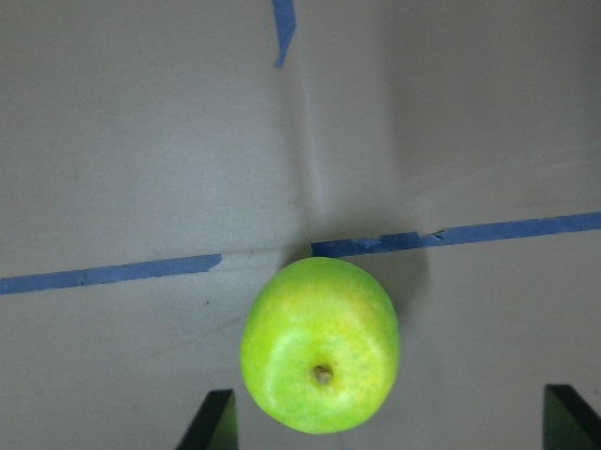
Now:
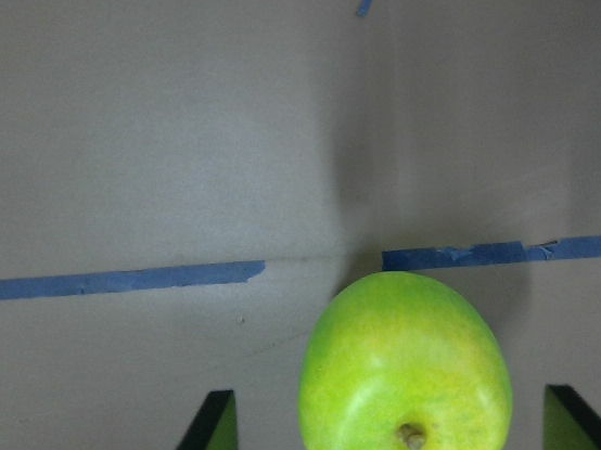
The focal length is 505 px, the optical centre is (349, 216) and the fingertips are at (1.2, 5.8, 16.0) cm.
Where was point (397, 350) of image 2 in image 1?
[304, 308]
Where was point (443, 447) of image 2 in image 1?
[343, 380]
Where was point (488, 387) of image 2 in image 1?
[371, 332]
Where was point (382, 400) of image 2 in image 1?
[295, 345]
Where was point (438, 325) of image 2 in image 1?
[335, 289]
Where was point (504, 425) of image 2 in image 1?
[389, 363]
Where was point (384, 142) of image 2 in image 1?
[305, 159]
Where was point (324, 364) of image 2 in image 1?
[255, 322]
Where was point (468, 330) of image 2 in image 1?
[360, 293]
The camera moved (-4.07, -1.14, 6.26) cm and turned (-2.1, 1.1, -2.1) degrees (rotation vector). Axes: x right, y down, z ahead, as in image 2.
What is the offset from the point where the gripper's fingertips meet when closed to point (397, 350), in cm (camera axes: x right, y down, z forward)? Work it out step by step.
In image 1: (304, 308)
Lens distortion: small
Corrected for the turn = (304, 308) rotated by (2.1, -1.1, 2.1) degrees = (292, 287)
Disparity in x = 292 - 397 = -105 px
Pixels from centre = 292 - 349 = -57 px
Depth = (focal length × move right - pixels from centre × move ahead) / disparity = (505 × (-4.07) - (-57) × 6.26) / (-105) = (-2055.35 - (-356.82)) / (-105) = -1698.53 / (-105) = 16.2 cm
Right of the camera = (x - centre x) × depth / focal length = (397 - 349) × 16.2 / 505 = 1.5 cm
Down from the camera = (y - centre y) × depth / focal length = (350 - 216) × 16.2 / 505 = 4.3 cm
Offset = (right, down, depth) - fingertips = (1.5, 4.3, 16.2) - (1.2, 5.8, 16.0) = (0.3, -1.5, 0.2) cm
Between the fingers? maybe
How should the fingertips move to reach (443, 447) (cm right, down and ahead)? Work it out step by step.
In image 1: (343, 380)
Lens distortion: small
Corrected for the turn = (343, 380) rotated by (2.1, -1.1, 2.1) degrees = (328, 359)
Disparity in x = 328 - 443 = -115 px
Pixels from centre = 328 - 349 = -21 px
Depth = (focal length × move right - pixels from centre × move ahead) / disparity = (505 × (-4.07) - (-21) × 6.26) / (-115) = (-2055.35 - (-131.46)) / (-115) = -1923.89 / (-115) = 16.7 cm
Right of the camera = (x - centre x) × depth / focal length = (443 - 349) × 16.7 / 505 = 3.1 cm
Down from the camera = (y - centre y) × depth / focal length = (447 - 216) × 16.7 / 505 = 7.6 cm
Offset = (right, down, depth) - fingertips = (3.1, 7.6, 16.7) - (1.2, 5.8, 16.0) = (1.9, 1.8, 0.7) cm
Between the fingers? no
